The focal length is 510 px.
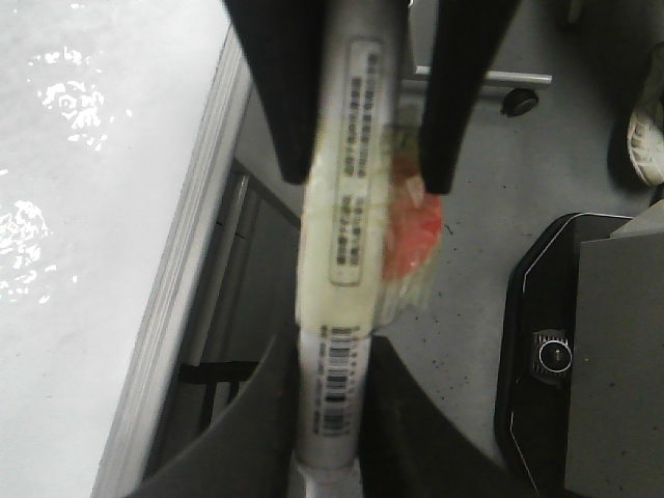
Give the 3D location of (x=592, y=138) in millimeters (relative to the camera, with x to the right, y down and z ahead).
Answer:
(517, -178, 1026)

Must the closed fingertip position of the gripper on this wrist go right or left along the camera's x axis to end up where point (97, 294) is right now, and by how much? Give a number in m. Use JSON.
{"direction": "left", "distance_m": 0.105}

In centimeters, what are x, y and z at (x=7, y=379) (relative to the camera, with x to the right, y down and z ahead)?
(-13.2, 6.1, 20.9)

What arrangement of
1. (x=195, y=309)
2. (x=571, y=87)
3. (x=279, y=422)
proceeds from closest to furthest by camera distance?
(x=279, y=422), (x=195, y=309), (x=571, y=87)

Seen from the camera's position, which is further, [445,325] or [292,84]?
[445,325]

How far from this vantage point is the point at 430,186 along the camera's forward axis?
9.4 cm

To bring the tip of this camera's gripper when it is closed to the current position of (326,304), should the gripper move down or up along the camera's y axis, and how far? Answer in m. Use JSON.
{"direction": "up", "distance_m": 0.019}

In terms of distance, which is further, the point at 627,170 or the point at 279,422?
the point at 627,170

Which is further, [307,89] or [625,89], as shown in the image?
[625,89]

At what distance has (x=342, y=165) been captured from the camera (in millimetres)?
89

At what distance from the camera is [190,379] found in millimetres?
355

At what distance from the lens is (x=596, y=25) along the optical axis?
1.088 metres

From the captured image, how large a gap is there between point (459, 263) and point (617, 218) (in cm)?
28.9

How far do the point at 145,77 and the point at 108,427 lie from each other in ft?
0.534

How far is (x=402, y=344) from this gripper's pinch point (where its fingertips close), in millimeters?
916

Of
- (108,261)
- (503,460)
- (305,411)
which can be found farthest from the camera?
(503,460)

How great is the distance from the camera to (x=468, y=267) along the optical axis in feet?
3.345

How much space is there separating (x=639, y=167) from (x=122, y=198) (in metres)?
0.917

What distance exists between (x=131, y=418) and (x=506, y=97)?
102.6 centimetres

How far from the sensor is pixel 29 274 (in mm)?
216

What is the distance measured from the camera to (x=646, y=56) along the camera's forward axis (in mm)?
1054

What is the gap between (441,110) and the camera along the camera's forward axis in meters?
0.082

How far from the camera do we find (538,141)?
105.2cm

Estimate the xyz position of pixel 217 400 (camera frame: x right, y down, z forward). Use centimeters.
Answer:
(-8.7, 13.0, 38.7)

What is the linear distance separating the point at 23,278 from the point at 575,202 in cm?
99.4

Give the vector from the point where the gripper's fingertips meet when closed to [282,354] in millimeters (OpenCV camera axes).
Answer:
(-9, -8, -16)

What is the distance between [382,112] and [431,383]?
3.128 ft
